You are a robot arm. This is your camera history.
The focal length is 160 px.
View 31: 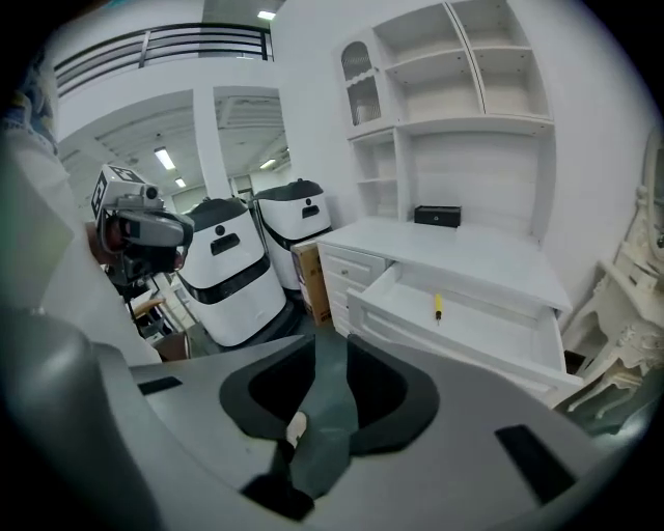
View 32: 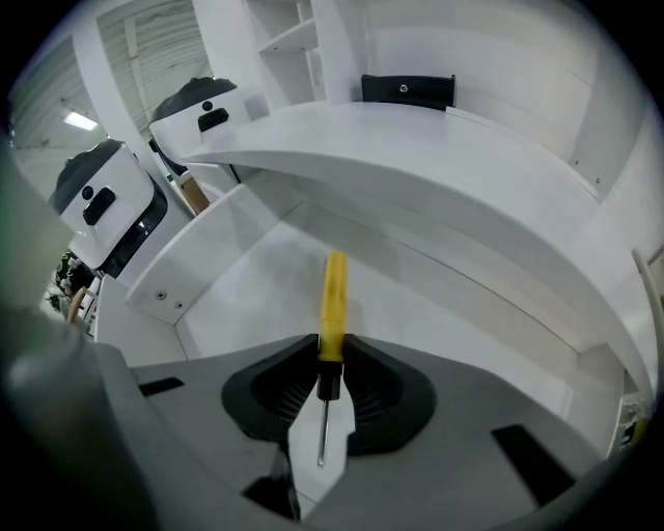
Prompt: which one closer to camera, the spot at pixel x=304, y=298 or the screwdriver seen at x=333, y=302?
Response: The screwdriver seen at x=333, y=302.

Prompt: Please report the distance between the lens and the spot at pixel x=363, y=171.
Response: 0.065 meters.

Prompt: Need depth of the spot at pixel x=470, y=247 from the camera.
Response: 0.126 meters.

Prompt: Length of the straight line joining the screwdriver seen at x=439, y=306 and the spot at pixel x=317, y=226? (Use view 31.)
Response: 1.015 meters.

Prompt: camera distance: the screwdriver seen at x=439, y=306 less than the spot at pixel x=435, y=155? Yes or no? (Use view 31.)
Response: Yes.

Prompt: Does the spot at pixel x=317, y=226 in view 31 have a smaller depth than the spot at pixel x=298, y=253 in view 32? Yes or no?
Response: No.

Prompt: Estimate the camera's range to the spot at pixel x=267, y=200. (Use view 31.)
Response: 1.054 meters.

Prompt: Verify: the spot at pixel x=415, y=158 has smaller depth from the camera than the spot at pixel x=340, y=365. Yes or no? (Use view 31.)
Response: Yes.

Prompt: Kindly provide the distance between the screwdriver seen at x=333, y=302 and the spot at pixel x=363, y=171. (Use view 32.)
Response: 0.095 meters.

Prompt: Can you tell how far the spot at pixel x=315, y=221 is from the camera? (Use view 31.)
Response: 1.203 meters.

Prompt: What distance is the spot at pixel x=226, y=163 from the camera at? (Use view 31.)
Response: 3.688 meters.

